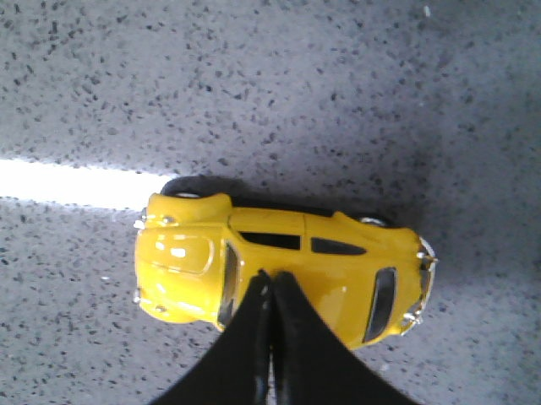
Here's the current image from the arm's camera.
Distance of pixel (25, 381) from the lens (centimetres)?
Maybe 17.8 centimetres.

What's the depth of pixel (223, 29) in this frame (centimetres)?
It's 14.6 centimetres away.

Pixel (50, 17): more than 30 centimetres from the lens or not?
no

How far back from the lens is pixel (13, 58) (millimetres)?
It's about 149 millimetres away.

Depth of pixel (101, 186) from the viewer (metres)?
Pixel (101, 186) sits about 0.159 metres away.

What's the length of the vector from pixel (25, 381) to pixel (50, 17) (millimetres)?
They're about 149 millimetres apart.

